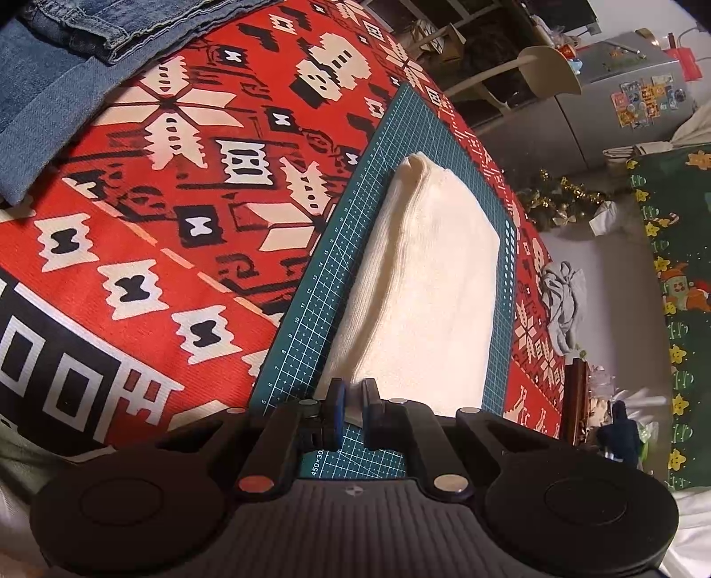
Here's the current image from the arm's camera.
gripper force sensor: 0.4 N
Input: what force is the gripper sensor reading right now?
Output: the gripper force sensor reads 0.4 N.
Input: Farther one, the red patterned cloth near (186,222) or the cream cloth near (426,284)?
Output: the cream cloth
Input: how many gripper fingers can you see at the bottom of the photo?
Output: there are two gripper fingers.
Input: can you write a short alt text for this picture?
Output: a robot gripper reaches toward a folded pale cloth lying on a gridded mat over a red patterned covering.
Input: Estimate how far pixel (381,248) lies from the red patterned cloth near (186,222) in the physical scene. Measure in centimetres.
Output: roughly 12.1 cm
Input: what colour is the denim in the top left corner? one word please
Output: blue
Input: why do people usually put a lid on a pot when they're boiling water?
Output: a lid keeps the heat in so the water boils faster.
